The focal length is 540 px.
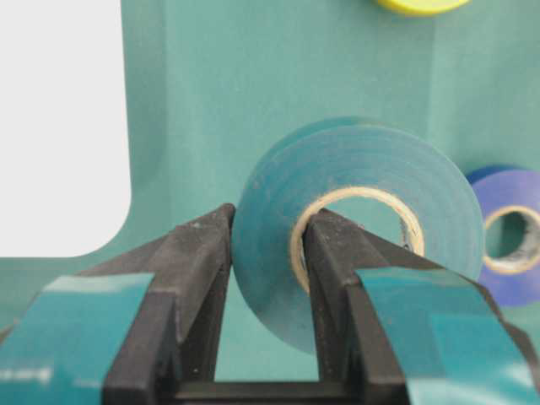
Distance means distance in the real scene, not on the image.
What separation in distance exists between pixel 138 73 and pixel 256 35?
0.209 ft

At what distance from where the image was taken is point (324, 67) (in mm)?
277

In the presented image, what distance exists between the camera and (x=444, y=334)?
7.1 cm

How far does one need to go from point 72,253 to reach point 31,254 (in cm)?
2.0

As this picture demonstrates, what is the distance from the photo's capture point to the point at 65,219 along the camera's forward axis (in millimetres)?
272

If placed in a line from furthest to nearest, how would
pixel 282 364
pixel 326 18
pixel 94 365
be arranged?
pixel 282 364 > pixel 326 18 > pixel 94 365

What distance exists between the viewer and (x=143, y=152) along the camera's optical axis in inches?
11.23

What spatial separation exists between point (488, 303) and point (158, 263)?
0.192 ft

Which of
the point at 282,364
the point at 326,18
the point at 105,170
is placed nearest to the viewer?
the point at 105,170

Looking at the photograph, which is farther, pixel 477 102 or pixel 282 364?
pixel 282 364

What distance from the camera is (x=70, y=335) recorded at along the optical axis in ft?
0.233

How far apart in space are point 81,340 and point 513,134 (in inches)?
10.71

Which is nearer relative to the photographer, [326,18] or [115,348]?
[115,348]

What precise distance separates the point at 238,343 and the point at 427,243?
194 millimetres

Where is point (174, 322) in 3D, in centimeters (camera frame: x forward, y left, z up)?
(8.5, 1.4, -2.0)

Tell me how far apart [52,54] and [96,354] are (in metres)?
0.240

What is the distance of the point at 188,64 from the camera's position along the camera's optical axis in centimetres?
27.6

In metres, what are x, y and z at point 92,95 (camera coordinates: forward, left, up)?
(0.276, 0.087, 0.053)

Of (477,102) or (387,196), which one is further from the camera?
(477,102)

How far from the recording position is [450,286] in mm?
83

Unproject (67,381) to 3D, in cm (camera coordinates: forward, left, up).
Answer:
(6.4, 2.3, -2.2)

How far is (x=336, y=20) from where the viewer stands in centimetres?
27.2

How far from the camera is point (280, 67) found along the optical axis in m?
0.277
